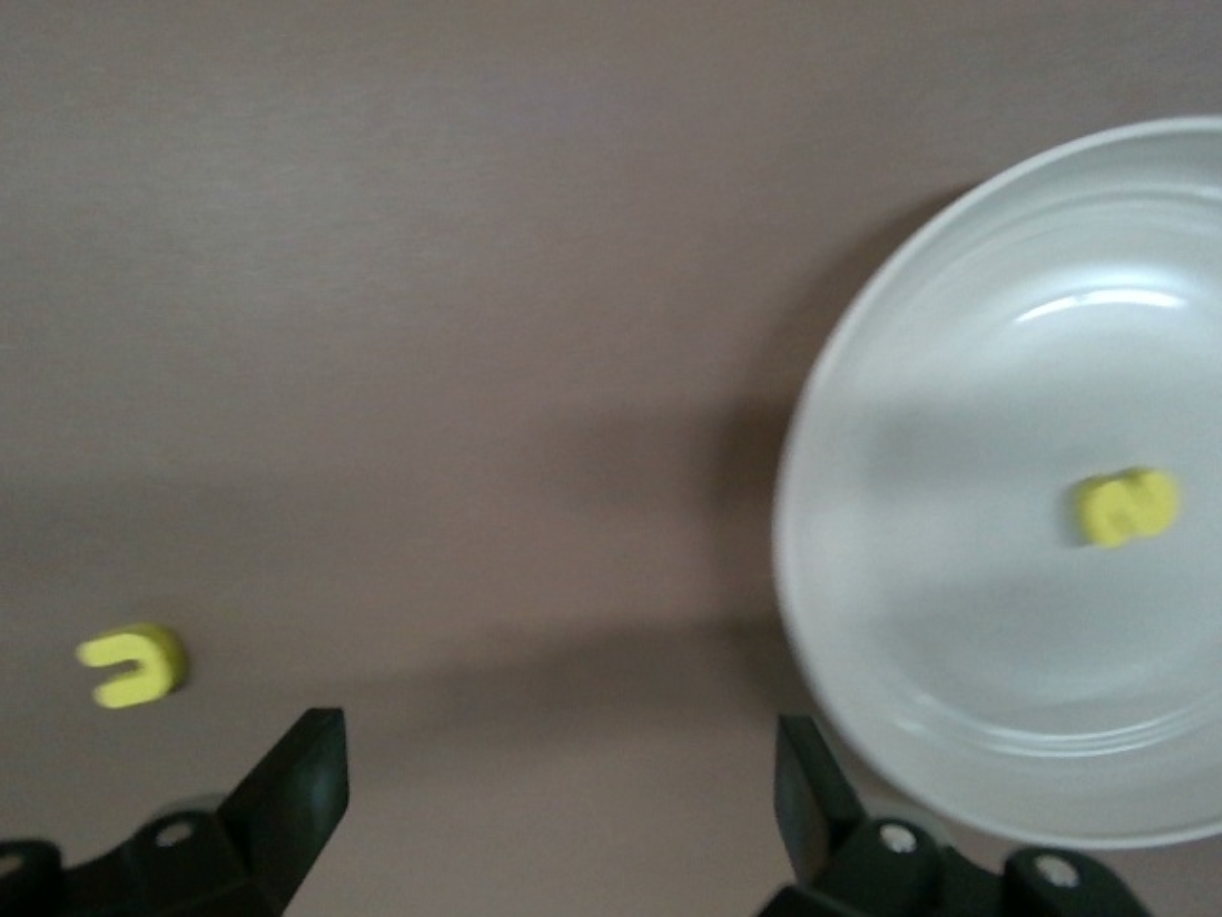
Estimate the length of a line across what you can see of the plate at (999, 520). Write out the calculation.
Real span ~ 18.4 cm
Opposite edges: (997, 176), (997, 831)
Apparent span = 831 - 176 = 655 px
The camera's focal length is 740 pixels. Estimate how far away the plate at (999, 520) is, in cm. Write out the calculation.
Distance = focal length * real span / apparent span = 740 * 18.4 / 655 = 20.8 cm
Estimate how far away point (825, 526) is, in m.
0.209
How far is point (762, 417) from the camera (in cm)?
21.6
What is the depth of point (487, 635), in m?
0.231
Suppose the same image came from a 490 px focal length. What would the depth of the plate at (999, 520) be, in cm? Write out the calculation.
Distance = focal length * real span / apparent span = 490 * 18.4 / 655 = 13.8 cm
